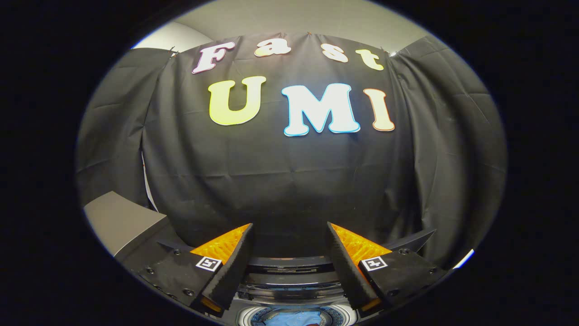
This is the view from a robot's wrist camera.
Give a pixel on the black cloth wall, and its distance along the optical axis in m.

289,181, 0.670 m

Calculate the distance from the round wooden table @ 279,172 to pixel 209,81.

There isn't a round wooden table in this view.

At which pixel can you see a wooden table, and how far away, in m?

This image doesn't seem to have a wooden table in it.

